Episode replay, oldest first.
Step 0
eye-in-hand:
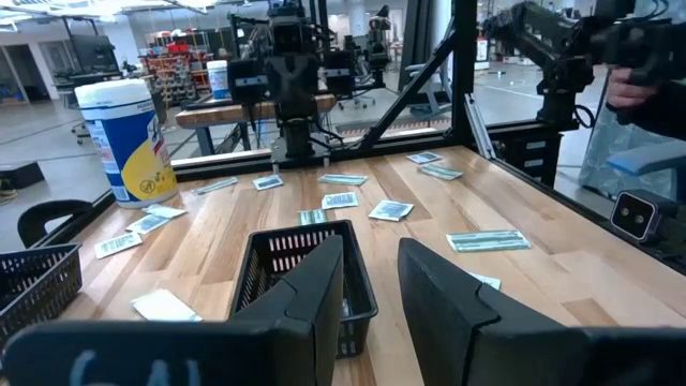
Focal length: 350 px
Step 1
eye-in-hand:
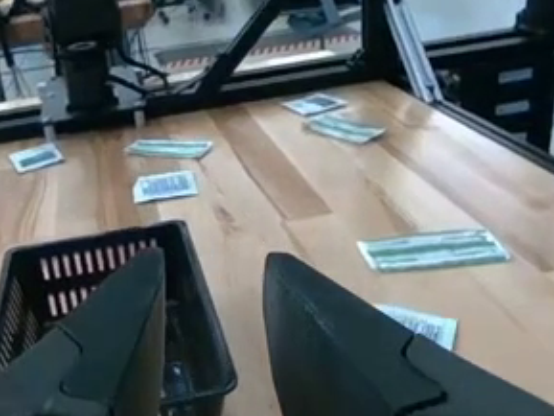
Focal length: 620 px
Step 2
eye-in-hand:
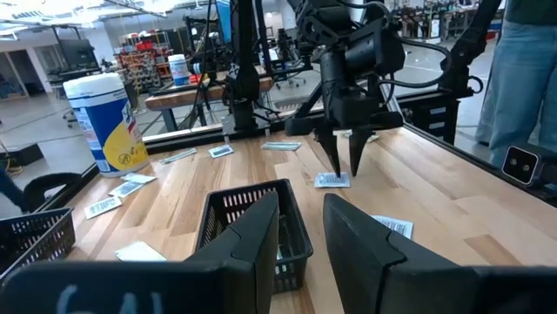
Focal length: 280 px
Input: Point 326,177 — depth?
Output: That's 49.0 cm.
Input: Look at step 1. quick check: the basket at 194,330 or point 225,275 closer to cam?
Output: Closer: the basket at 194,330
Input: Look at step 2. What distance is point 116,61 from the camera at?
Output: Estimated at 411.6 cm.
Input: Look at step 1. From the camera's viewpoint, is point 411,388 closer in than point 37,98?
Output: yes
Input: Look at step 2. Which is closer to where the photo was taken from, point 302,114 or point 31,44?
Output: Point 302,114 is the nearer one.
